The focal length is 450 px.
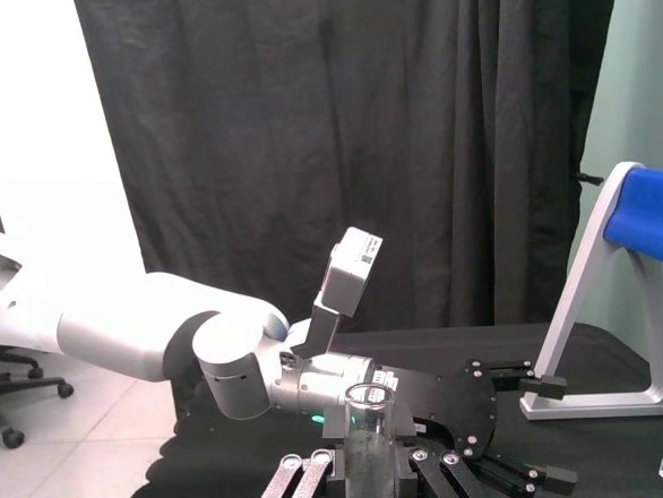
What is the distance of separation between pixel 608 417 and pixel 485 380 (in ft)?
0.80

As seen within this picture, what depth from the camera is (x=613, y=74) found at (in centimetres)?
105.9

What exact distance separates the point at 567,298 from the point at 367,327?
0.84 metres

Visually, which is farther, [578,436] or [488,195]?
[488,195]

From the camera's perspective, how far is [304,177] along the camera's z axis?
1.18m

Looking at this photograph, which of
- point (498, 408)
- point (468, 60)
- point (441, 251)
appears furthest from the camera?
point (441, 251)

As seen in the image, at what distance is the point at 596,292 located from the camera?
1.19 meters

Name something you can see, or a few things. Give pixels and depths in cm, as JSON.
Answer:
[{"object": "test tube", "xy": [367, 435], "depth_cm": 14.4}]

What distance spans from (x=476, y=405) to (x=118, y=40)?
1.26 m

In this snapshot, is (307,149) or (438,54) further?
(307,149)

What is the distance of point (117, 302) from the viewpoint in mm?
416

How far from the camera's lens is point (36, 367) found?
208.1 cm

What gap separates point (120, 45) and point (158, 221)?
46.2cm

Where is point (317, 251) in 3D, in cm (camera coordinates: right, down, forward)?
(-3.8, 0.8, 123.1)

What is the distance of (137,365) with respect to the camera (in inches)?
15.35

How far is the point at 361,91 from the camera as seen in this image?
1.10 m

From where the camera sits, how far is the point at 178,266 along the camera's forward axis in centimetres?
126.6

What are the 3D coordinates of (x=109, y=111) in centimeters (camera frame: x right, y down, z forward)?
(-59.4, -36.7, 120.6)
